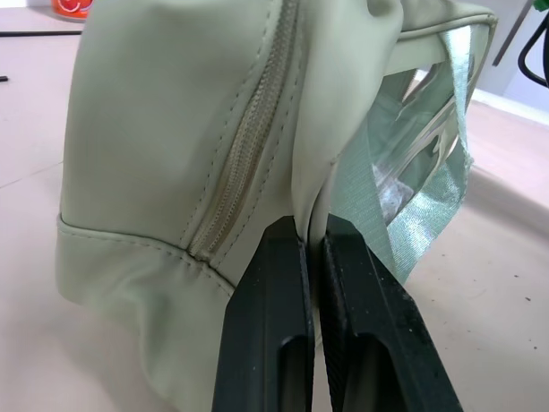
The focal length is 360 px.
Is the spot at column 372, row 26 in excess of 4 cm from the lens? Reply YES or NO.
YES
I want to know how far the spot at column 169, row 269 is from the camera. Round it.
12 cm
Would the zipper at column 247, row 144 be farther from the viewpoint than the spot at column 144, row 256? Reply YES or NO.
NO
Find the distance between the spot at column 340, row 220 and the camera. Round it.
8 cm
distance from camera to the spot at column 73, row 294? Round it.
14 cm
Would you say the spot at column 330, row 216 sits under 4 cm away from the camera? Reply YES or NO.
NO
